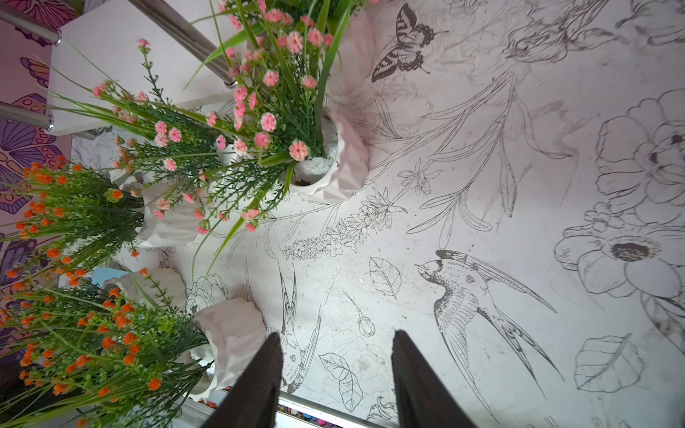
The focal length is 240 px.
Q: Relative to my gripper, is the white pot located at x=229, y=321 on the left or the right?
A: left
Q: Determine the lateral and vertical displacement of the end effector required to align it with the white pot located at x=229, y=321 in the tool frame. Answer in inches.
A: left by 5.2 in; down by 6.2 in
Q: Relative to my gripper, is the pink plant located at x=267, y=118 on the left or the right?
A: left
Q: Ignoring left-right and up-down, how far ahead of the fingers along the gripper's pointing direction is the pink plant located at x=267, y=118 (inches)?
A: approx. 4.0 in
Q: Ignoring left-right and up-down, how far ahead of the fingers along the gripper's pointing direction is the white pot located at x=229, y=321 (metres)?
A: approx. 0.143 m
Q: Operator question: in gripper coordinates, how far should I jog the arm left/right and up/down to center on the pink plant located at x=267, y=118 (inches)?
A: left by 1.8 in; up by 2.7 in
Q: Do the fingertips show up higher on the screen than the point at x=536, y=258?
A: no
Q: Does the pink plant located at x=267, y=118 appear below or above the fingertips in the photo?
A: above
